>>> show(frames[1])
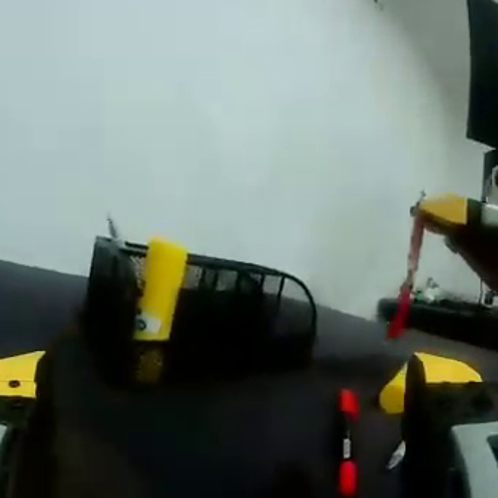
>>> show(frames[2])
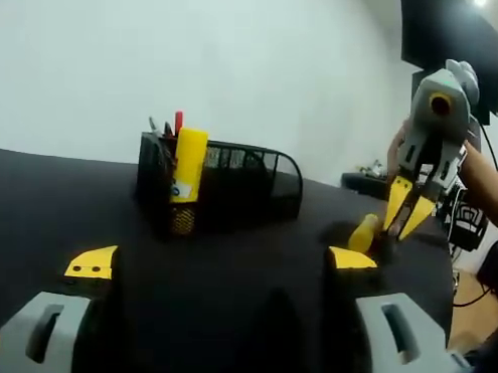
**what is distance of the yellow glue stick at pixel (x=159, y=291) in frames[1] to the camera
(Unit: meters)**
Maybe 0.214m.

